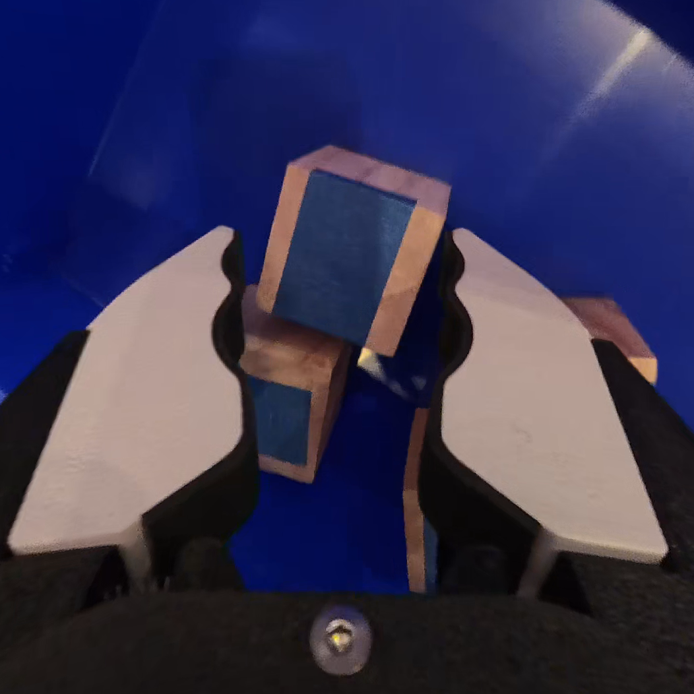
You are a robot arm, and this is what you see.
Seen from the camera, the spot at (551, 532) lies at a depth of 6.7 cm.
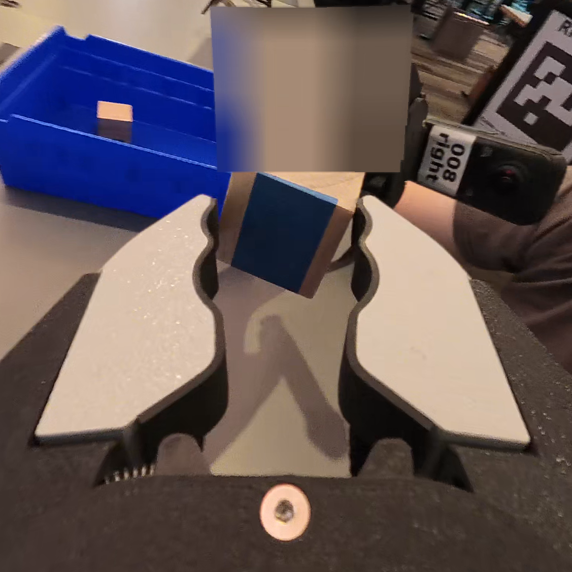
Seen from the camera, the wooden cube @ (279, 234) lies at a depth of 12.8 cm.
